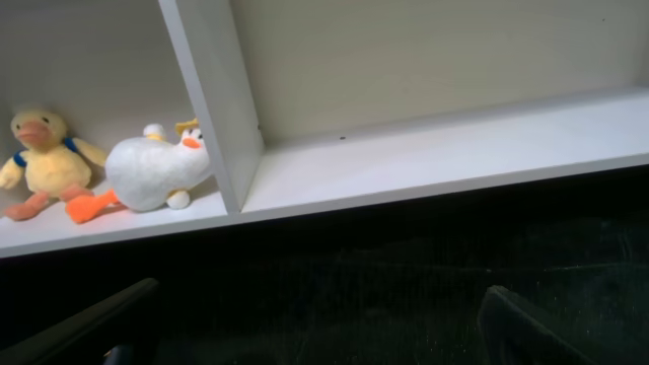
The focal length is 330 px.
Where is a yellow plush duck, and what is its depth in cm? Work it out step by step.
Pixel: (41, 152)
Opposite edges: (42, 210), (63, 120)
Size in the image = sqrt((63 - 42)**2 + (210 - 120)**2) = 92 px
Actual size ~ 11.5 cm
Distance = focal length * actual size / size in the image = 330 * 11.5 / 92 = 41.2 cm
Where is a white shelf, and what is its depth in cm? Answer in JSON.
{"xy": [426, 162], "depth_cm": 34.9}
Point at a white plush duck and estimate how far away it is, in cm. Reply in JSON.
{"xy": [152, 172], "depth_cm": 32.4}
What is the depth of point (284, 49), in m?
0.43
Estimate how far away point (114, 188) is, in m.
0.33
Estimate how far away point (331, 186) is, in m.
0.33
